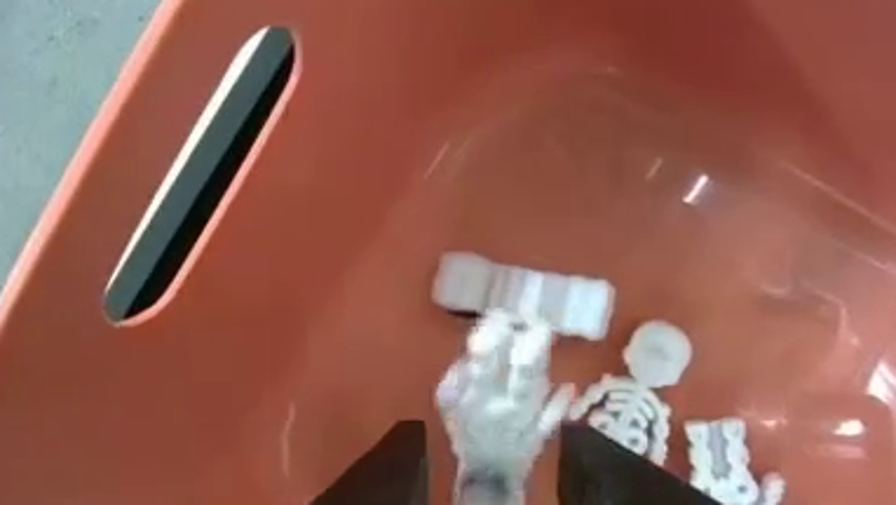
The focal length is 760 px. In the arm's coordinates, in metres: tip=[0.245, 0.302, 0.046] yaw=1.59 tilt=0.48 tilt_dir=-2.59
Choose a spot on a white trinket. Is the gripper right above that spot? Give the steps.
White trinket: pixel (491, 398)
Spot straight below the gripper: (528, 437)
Offset right in the image ≈ -0.007 m
Offset up in the image ≈ 0.007 m
Image right, in the arm's axes = (cos(yaw), sin(yaw)) = (cos(1.59), sin(1.59)) = (-0.019, 1.000)
Image up, in the arm's axes = (-sin(yaw), cos(yaw)) = (-1.000, -0.019)
Move = offset right × image right + offset up × image up = -0.007 × (-0.019, 1.000) + 0.007 × (-1.000, -0.019) = (-0.007, -0.007) m
New position = tip + move = (0.245, 0.302) + (-0.007, -0.007) = (0.238, 0.295) m
Distance to move = √((-0.007)² + (-0.007)²) = 0.010 m
Lined up (within 0.02 m)? 0.010 < 0.02, so yes
